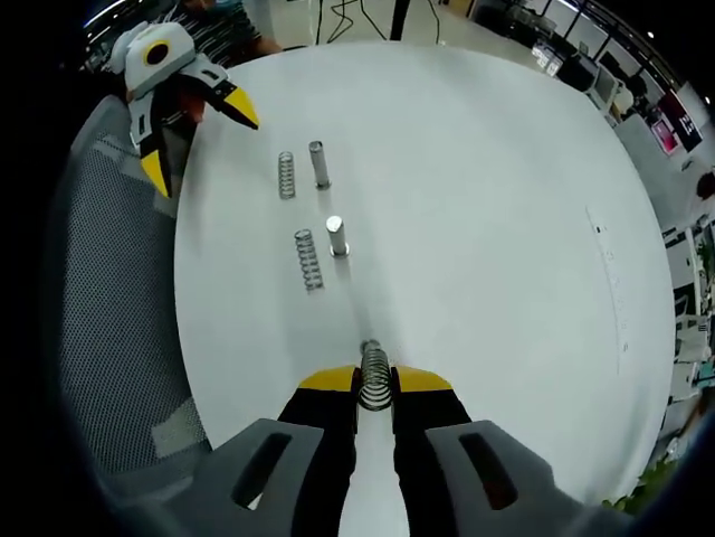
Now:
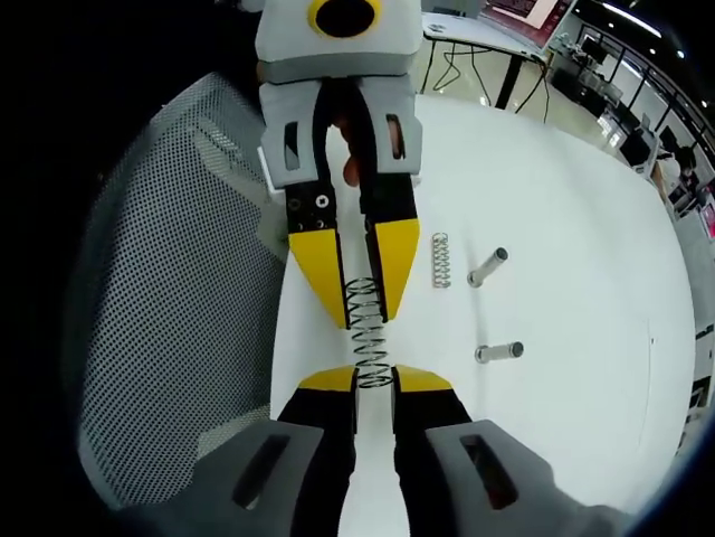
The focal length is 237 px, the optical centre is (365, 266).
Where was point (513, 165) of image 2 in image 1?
[378, 81]
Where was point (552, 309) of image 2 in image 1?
[427, 196]
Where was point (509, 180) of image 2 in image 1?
[371, 94]
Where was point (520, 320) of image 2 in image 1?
[382, 212]
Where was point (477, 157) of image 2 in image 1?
[337, 84]
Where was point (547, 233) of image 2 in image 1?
[416, 129]
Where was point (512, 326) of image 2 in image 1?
[372, 219]
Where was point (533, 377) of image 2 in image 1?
[414, 269]
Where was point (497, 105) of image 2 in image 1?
[392, 38]
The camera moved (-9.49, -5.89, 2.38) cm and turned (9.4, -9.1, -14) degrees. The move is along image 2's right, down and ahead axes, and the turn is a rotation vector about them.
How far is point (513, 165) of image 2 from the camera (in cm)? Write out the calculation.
In image 1: (378, 81)
Lens distortion: too large to triangulate
Estimated depth ≈ 28.1 cm
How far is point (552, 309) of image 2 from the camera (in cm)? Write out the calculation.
In image 1: (427, 196)
Lens distortion: too large to triangulate
Estimated depth ≈ 19.5 cm
